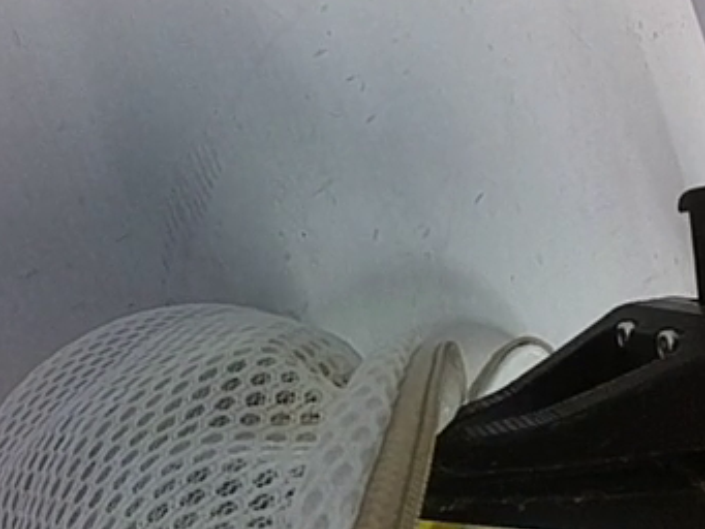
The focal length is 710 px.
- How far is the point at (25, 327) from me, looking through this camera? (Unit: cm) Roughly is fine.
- 19 centimetres
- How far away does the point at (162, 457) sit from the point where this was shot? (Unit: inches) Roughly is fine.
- 5 inches
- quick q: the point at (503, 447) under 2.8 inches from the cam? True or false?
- false
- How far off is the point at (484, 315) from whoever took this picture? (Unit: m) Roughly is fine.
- 0.32 metres
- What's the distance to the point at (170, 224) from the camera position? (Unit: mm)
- 223 millimetres
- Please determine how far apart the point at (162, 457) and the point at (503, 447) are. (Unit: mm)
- 66 millimetres
